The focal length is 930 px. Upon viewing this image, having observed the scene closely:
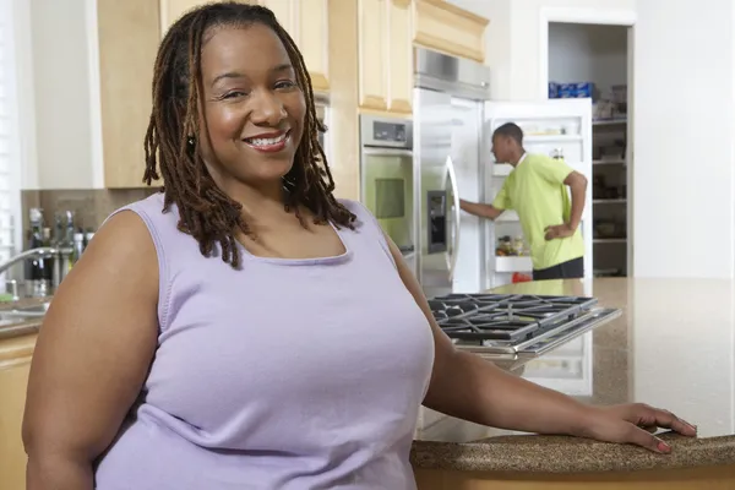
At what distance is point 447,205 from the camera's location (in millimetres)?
4656

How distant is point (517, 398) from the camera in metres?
1.27

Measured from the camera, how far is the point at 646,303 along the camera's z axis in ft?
8.79

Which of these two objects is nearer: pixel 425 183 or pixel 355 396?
pixel 355 396

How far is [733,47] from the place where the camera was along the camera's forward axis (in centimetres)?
579

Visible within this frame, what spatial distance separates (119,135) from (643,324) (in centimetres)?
204

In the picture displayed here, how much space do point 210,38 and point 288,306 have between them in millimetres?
327

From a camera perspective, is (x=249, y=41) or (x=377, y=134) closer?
(x=249, y=41)

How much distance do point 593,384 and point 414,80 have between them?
3.01 metres

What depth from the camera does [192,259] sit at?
1.01m

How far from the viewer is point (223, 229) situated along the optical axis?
1046mm

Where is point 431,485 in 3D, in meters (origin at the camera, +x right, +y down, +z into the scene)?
(0.09, 0.34, 1.29)

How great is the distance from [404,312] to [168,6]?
250 cm

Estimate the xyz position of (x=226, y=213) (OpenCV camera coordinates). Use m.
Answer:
(-0.16, -0.04, 1.08)

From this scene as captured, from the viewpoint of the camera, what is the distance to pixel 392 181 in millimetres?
4227

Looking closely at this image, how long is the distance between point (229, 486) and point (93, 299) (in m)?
0.25

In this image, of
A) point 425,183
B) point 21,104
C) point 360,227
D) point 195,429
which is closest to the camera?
point 195,429

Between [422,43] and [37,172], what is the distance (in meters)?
1.97

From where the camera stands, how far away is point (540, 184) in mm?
4770

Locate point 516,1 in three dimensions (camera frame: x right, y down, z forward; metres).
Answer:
(0.91, -1.48, 5.66)

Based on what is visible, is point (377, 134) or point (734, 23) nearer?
point (377, 134)

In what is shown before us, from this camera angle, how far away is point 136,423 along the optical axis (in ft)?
3.38

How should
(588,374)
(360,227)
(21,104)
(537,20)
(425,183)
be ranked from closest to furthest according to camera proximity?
(360,227) < (588,374) < (21,104) < (425,183) < (537,20)
